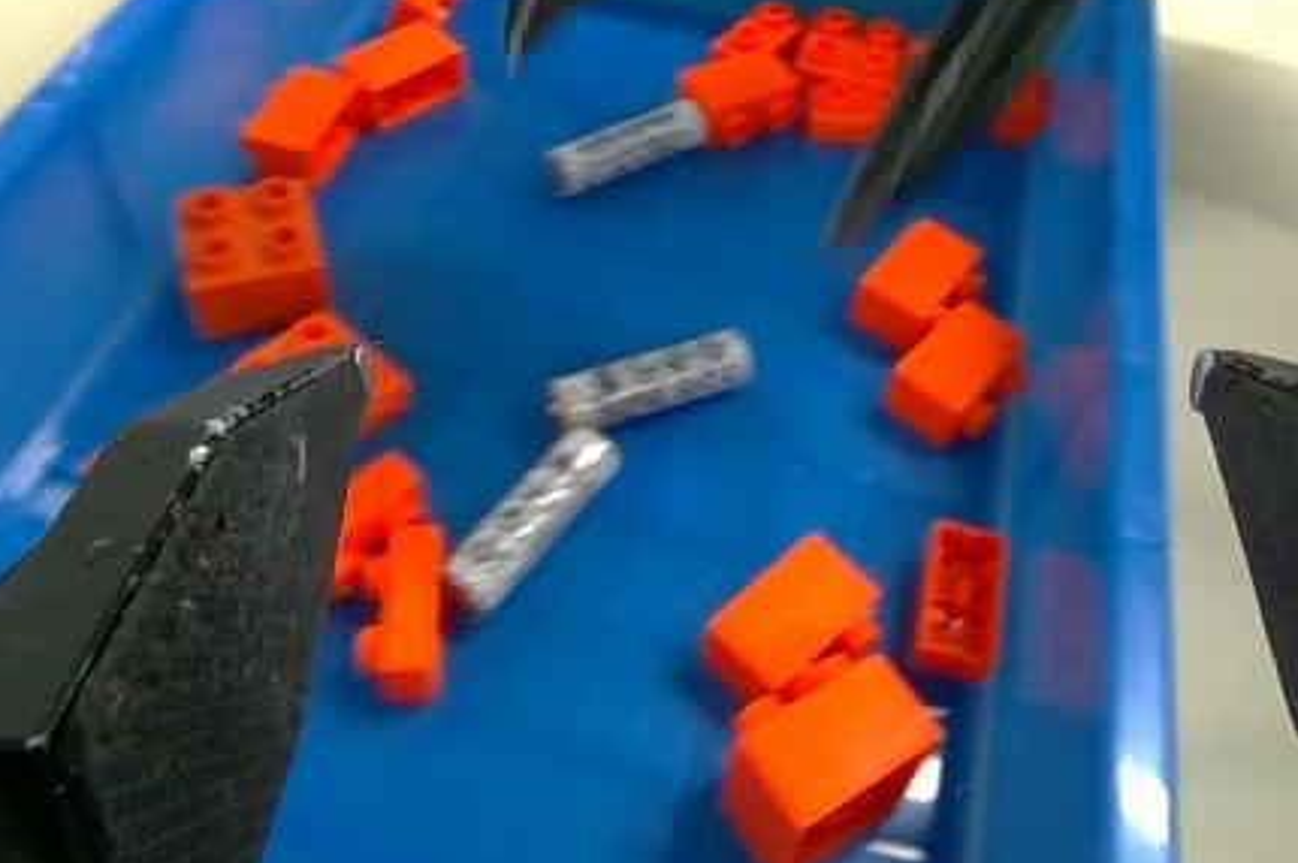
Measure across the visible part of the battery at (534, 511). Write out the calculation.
Actual size ~ 4.6 cm
Endpoints: (459, 598), (602, 434)
Apparent size = sqrt((602 - 459)**2 + (598 - 434)**2) = 218 px
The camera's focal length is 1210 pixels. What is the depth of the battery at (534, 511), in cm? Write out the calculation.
Distance from the camera = focal length * actual size / apparent size = 1210 * 4.6 / 218 = 25.5 cm
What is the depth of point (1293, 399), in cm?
8.7
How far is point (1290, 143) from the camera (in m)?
0.388
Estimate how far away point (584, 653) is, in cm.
23.8
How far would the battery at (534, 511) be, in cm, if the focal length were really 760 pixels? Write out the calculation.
Distance from the camera = focal length * actual size / apparent size = 760 * 4.6 / 218 = 16.0 cm
